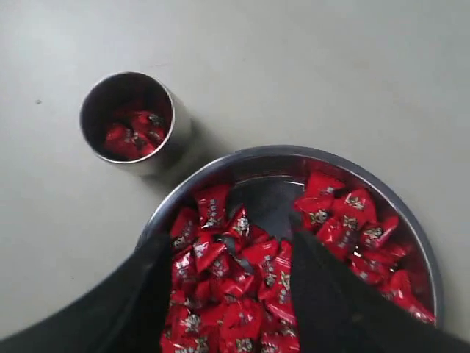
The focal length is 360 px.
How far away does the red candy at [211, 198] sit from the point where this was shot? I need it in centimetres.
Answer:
29.5 cm
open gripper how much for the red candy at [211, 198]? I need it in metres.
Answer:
0.022 m
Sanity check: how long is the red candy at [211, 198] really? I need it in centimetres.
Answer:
3.3 cm
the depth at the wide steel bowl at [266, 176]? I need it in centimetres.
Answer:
30.5 cm
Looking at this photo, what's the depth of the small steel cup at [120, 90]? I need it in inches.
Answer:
10.6 in
